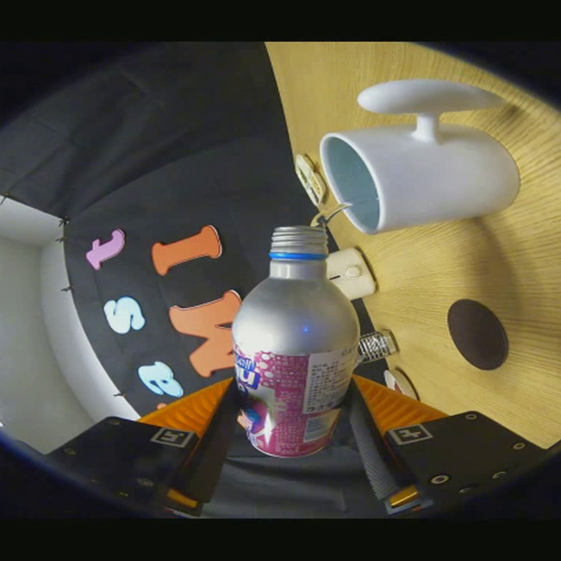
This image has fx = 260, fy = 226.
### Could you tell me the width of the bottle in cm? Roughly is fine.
6

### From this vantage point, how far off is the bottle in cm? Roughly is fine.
10

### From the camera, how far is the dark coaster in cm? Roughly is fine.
19

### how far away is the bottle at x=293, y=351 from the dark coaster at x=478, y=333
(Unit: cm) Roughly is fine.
20

